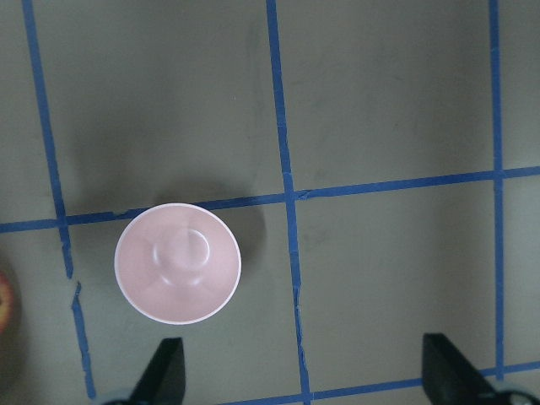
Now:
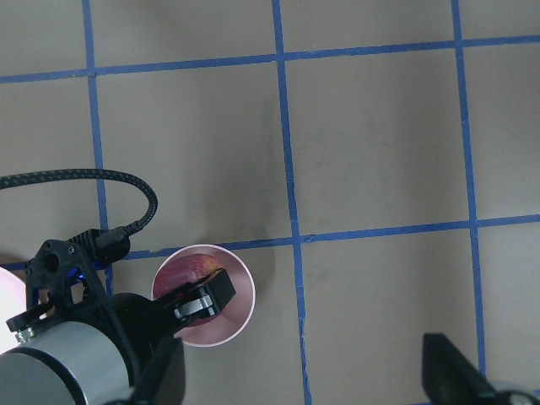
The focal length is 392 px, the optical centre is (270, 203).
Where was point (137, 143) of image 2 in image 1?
[90, 78]
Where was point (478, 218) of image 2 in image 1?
[505, 167]
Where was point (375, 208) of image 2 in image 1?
[383, 157]
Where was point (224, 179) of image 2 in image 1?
[200, 123]
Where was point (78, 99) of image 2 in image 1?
[10, 22]
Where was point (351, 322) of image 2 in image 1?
[353, 290]
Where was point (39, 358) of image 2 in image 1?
moved
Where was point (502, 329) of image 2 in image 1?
[524, 294]
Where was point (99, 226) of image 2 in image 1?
[49, 184]
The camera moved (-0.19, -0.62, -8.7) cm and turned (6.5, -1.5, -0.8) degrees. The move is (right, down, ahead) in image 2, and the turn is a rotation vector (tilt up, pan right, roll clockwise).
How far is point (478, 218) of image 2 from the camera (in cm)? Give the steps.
Same point in image 1: (505, 167)
Lens distortion: small
Without the rotation = (505, 167) rotated by (-6.5, 1.5, 0.8) degrees = (518, 215)
Parallax in x = 518 - 478 = 40 px
Pixels from centre = 518 - 270 = 248 px
Depth = (focal length * move right - pixels from centre * move ahead) / parallax = (392 * (-0.19) - 248 * (-8.7)) / 40 = (-74.48 - (-2157.6)) / 40 = 2083.12 / 40 = 52.1 cm
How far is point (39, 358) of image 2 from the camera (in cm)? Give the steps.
Same point in image 1: it moved, so can't triangulate
Depth by eye ≈ 22.0 cm
